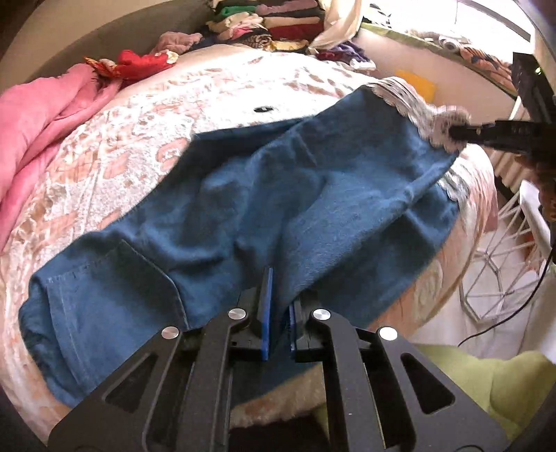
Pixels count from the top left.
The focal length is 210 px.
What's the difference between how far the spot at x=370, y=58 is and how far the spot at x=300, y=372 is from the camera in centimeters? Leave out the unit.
110.2

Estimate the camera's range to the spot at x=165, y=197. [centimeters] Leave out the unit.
17.1

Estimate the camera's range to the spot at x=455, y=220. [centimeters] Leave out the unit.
17.9

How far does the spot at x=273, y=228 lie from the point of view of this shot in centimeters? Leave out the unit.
15.8

